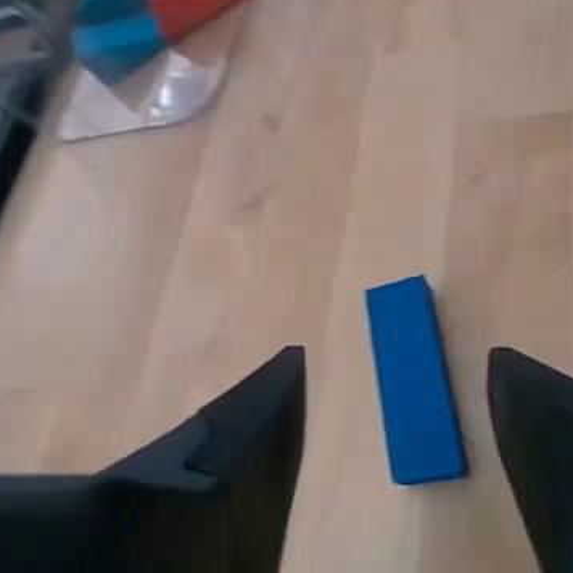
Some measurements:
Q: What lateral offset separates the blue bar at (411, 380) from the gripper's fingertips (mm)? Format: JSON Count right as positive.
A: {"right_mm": 11}
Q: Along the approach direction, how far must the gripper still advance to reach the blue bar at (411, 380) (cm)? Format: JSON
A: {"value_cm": 6.3}
